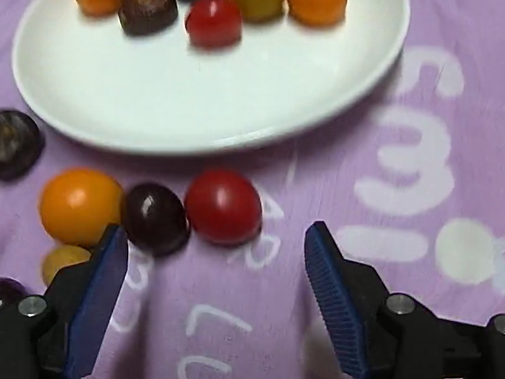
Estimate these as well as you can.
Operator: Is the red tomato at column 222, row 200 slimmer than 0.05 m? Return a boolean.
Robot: True
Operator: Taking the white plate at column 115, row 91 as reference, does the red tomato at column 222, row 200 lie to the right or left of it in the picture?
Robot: Right.
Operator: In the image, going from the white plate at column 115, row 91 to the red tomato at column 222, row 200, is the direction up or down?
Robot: Down.
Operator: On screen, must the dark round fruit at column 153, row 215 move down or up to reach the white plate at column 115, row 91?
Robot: Up.
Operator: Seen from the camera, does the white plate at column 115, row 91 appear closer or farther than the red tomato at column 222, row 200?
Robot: Farther.
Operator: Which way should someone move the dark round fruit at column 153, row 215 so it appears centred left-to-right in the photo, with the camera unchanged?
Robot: Right.
